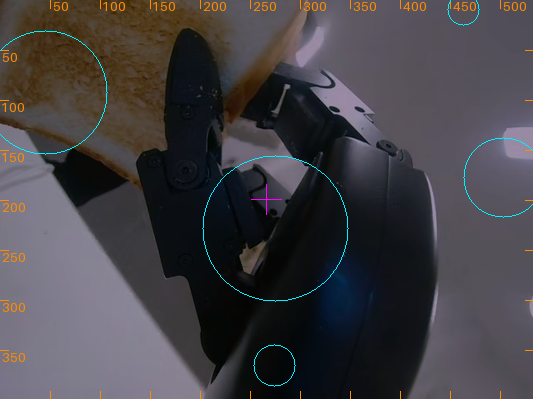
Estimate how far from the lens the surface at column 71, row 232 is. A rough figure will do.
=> about 43 cm
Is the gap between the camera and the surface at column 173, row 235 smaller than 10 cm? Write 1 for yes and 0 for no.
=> 1
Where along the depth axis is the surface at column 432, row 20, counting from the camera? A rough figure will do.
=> about 69 cm
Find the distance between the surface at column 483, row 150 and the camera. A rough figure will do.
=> about 60 cm
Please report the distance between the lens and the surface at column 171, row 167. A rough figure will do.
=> about 8 cm
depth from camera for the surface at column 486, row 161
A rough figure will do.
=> about 59 cm
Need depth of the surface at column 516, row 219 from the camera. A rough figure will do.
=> about 56 cm
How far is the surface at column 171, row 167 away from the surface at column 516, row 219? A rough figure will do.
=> about 79 cm
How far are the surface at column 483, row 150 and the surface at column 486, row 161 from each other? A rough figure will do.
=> about 3 cm
